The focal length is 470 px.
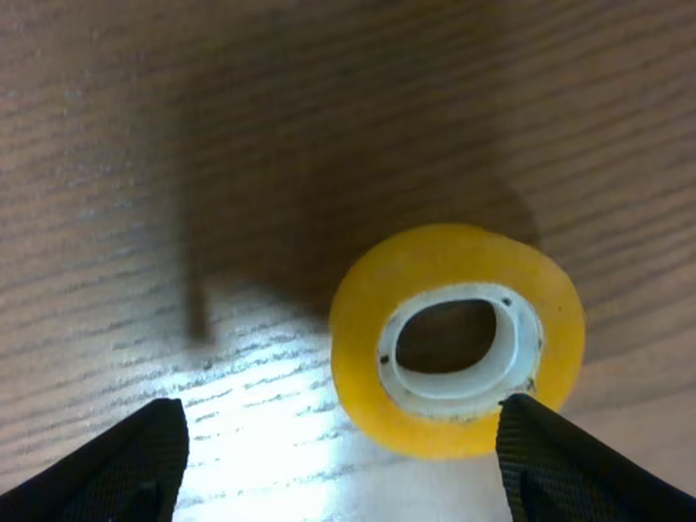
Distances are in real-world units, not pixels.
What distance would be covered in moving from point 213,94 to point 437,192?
0.057 m

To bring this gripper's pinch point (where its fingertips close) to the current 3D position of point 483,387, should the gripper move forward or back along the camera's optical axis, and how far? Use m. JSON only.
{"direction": "forward", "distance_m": 0.020}

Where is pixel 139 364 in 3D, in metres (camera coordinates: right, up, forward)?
(-0.053, -0.026, 0.117)

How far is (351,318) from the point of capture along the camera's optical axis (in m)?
0.106

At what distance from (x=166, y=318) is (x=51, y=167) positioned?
44mm

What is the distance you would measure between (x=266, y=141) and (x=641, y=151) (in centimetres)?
9.2

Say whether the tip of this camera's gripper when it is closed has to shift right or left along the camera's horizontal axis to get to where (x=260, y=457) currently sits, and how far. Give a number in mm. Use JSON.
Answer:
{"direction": "left", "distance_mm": 21}

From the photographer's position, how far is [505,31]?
0.355ft

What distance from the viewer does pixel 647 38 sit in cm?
11.1

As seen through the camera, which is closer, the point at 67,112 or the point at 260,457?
the point at 67,112

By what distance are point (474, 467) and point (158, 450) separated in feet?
0.287

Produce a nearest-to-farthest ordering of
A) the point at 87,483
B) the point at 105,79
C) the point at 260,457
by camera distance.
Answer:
1. the point at 87,483
2. the point at 105,79
3. the point at 260,457

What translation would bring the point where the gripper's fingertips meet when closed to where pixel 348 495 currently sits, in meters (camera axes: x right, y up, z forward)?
(0.002, -0.030, 0.034)

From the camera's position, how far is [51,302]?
0.370 feet

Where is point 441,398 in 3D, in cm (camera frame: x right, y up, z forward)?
(2.2, -3.3, 11.3)

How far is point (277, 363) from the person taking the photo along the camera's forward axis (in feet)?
0.393

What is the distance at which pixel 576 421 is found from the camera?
0.130 m

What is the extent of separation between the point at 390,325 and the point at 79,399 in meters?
0.082

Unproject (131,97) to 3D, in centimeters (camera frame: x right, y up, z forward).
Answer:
(-4.9, 3.7, 10.5)

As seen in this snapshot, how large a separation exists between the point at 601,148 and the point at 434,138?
0.042m

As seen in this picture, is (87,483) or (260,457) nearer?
(87,483)

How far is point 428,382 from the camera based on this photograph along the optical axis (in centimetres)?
11.8

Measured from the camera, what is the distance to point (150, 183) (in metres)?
0.109

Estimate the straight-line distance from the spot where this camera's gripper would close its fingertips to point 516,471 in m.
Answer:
0.034

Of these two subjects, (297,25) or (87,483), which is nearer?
(87,483)

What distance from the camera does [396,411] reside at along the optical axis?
107 mm

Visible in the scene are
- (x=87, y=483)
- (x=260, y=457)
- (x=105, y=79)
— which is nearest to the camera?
(x=87, y=483)
